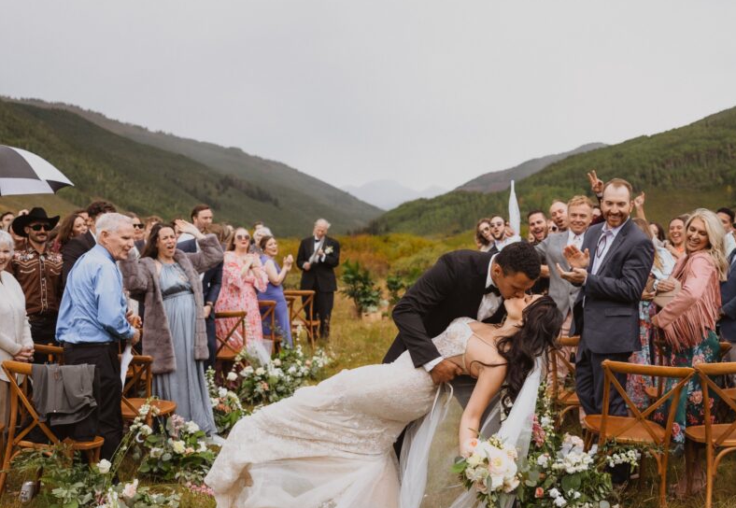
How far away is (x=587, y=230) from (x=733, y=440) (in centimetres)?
212

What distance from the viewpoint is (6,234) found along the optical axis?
4.68m

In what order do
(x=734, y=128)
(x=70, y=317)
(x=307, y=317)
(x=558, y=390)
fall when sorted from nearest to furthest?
(x=70, y=317) < (x=558, y=390) < (x=307, y=317) < (x=734, y=128)

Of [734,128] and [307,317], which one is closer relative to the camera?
[307,317]

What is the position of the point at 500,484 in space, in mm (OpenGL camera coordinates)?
(642, -1120, -3052)

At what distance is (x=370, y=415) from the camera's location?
368cm

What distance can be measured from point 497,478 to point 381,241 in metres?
24.1

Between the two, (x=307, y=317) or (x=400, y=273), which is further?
(x=400, y=273)

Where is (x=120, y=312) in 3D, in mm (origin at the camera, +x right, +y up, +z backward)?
(-1772, -419, -4489)

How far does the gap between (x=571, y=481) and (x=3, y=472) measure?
3792 mm

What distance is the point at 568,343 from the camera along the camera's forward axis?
5.78 meters

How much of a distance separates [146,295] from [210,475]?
2454mm

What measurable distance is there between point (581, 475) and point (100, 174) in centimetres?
7703

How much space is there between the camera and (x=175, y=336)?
6.06 metres

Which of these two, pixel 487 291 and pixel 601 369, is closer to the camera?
pixel 487 291

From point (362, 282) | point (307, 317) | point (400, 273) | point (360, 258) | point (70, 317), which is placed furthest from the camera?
point (360, 258)

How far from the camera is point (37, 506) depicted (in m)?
4.28

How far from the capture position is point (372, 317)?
14.6 metres

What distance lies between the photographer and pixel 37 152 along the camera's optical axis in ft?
208

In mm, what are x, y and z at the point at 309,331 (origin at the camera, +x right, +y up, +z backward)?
(-1018, -1347, -10986)

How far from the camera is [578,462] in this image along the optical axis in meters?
4.17

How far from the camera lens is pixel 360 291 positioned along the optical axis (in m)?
14.7

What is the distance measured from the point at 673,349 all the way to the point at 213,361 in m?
4.70
